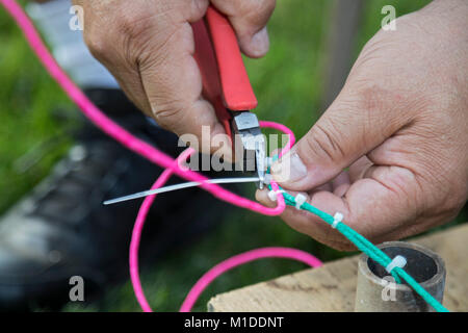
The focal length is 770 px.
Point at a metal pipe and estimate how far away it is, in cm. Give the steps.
Position in the image: (392, 291)
Endpoints: (356, 295), (444, 265)
Apparent span = sqrt((444 - 356)**2 + (295 - 265)**2) = 93 px
Physical span ~ 5.1 cm
Depth = focal length * physical span / apparent span = 770 * 5.1 / 93 = 42.2 cm
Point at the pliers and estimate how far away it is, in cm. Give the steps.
Position in the image: (230, 87)
Endpoints: (209, 6), (261, 187)
Apparent span = sqrt((261 - 209)**2 + (187 - 6)**2) = 188 px
Physical span ~ 11.9 cm
Depth = focal length * physical span / apparent span = 770 * 11.9 / 188 = 48.7 cm
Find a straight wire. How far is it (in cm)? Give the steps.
Position in the image: (180, 187)
Endpoints: (105, 202), (257, 177)
Apparent span = sqrt((257 - 105)**2 + (202 - 177)**2) = 154 px
Physical span ~ 9.1 cm
Depth = focal length * physical span / apparent span = 770 * 9.1 / 154 = 45.5 cm
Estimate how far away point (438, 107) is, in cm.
45.0
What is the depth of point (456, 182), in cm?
46.6
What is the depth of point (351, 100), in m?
0.451
